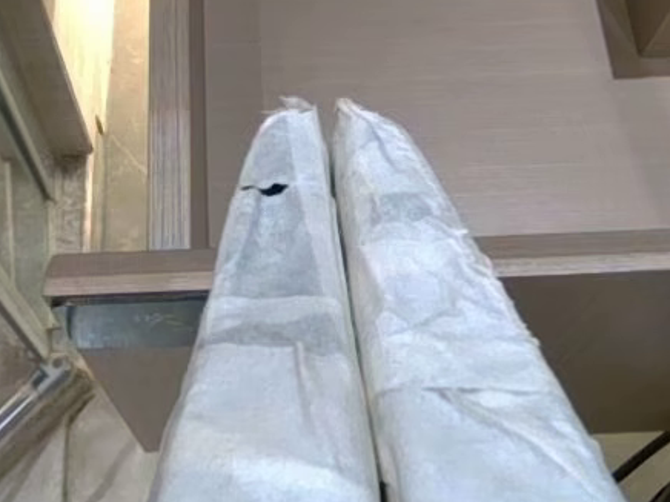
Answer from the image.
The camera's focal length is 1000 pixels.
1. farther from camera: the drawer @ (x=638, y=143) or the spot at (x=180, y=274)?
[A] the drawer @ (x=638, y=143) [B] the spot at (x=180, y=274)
A
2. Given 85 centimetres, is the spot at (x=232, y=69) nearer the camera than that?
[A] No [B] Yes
B
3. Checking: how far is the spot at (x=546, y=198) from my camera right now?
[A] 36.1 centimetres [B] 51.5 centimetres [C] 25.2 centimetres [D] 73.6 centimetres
B
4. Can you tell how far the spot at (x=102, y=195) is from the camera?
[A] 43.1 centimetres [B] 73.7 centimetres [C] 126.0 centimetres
B
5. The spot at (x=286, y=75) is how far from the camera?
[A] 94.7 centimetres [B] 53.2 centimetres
B
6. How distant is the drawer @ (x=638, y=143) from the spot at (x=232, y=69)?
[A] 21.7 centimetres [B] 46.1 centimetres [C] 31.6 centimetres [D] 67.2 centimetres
A
